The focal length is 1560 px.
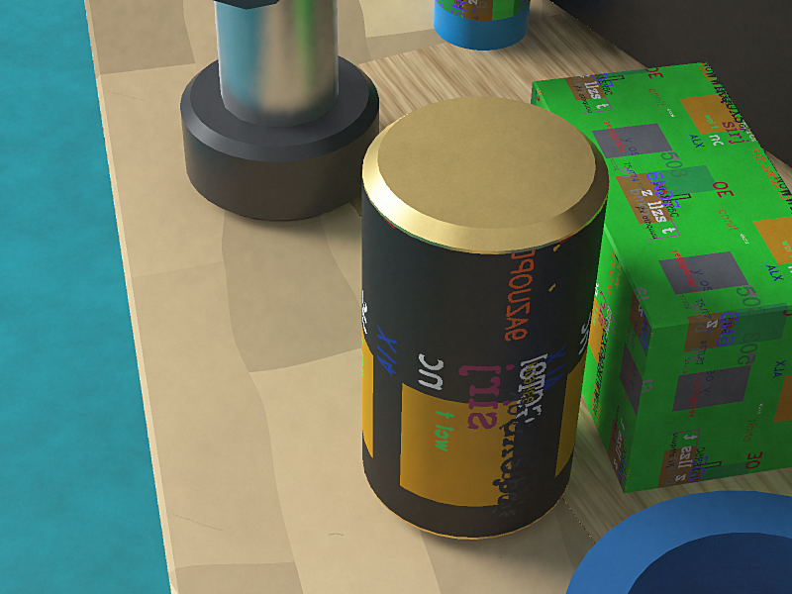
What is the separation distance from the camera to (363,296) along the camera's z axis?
0.440 metres

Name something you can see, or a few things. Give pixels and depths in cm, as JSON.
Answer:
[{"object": "box", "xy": [684, 279], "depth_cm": 45.5}]

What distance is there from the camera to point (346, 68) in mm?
600

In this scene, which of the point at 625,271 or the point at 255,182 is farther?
the point at 255,182

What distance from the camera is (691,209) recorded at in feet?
1.573

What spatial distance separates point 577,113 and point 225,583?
7.51 inches

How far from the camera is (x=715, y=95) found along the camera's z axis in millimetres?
525

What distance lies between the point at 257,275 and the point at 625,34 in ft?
0.651

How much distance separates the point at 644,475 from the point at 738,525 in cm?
6.8

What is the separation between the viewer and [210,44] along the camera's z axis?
67.6 centimetres

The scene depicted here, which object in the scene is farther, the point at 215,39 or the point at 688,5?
the point at 215,39

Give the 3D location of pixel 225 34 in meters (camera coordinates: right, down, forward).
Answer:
(-0.061, -0.094, 0.555)

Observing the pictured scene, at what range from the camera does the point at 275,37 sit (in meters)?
0.546

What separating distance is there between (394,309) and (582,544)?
0.107 m

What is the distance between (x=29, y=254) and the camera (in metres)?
1.693

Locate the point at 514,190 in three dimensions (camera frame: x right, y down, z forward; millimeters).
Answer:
(31, -28, 405)

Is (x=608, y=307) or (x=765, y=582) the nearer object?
(x=765, y=582)

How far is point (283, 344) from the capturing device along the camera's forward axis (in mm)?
538
